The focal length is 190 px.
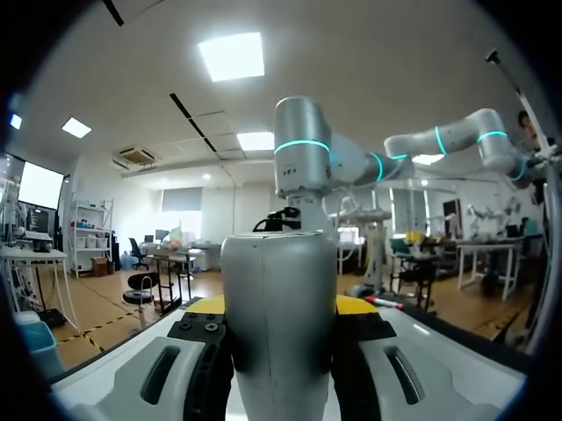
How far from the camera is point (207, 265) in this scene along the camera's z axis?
15.601 ft

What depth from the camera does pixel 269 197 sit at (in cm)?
483.6

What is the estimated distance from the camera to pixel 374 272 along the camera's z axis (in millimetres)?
1918

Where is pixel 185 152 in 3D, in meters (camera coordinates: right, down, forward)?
(-2.006, -1.312, 3.204)

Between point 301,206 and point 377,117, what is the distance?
108.51 inches

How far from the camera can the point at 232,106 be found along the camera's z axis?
209.1 cm

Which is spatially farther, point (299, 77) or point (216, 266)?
point (216, 266)

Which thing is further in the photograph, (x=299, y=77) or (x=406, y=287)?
(x=406, y=287)

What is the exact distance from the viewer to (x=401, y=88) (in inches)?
59.08

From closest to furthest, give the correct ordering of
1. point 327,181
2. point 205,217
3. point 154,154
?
1. point 327,181
2. point 154,154
3. point 205,217

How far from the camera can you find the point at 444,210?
3421 millimetres

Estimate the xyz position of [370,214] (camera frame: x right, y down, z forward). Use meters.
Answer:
(0.854, -0.027, 1.741)

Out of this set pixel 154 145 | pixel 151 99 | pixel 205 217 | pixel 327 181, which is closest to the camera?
pixel 327 181

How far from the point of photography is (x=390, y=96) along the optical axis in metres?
1.70

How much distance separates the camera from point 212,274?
4.68 m

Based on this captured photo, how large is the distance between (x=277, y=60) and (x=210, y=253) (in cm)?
474.8

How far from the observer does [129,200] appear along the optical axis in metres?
3.71

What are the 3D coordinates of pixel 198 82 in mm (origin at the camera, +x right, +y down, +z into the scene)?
(-976, -1529, 1519)

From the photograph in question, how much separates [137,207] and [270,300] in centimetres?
571.7

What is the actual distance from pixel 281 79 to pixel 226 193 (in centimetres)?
354.4

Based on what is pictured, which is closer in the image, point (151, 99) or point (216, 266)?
point (151, 99)

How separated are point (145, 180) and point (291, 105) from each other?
17.753 ft

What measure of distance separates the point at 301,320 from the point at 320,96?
2.46 m
